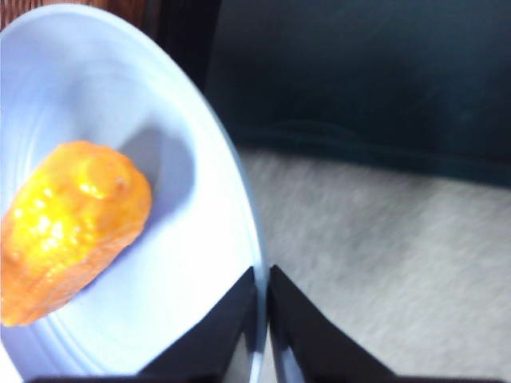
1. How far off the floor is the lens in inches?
The camera is 7.8 inches above the floor.
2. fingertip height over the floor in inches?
The tool tip's height over the floor is 3.7 inches.
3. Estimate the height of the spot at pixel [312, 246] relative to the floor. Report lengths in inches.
The spot at pixel [312, 246] is 0.0 inches above the floor.
